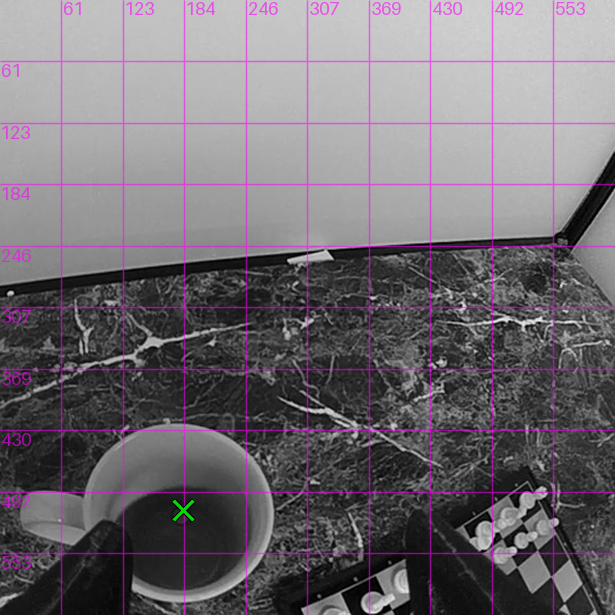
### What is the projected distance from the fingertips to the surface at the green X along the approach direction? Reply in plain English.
The approach-axis offset between the TCP and the surface at the green X is 15.5 cm.

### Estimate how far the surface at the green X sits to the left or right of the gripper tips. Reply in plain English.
For the fingers to line up with the surface at the green X, the hand should shift 6.0 cm left.

